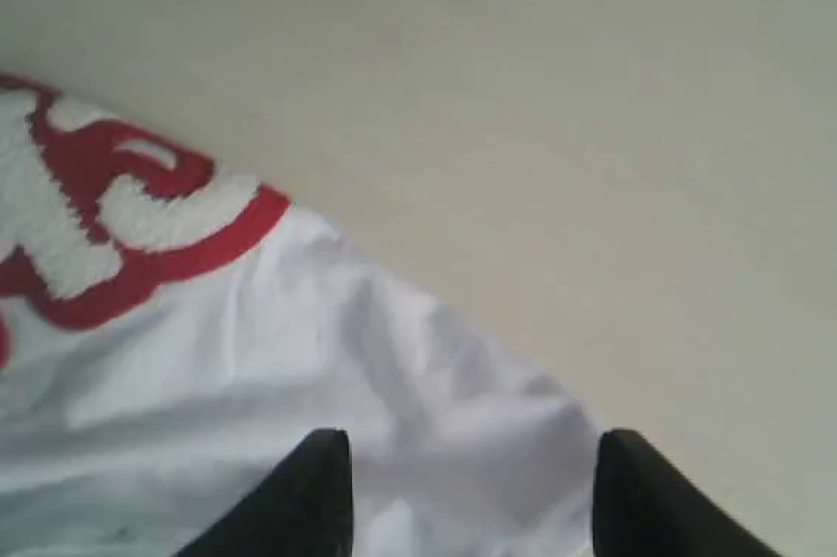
Input: How much left-right adjustment before the fingers are lined up with the white T-shirt at (445, 443)?
Output: left 0.9 centimeters
Input: Which direction along each gripper axis, and how far, to get the fingertips on the letters at (104, 220)?
Output: left 12.3 centimeters, then up 0.6 centimeters, then forward 13.8 centimeters
Input: How far does the white T-shirt at (445, 443) lie from the point of view of this shot?
Output: 26.1 centimeters
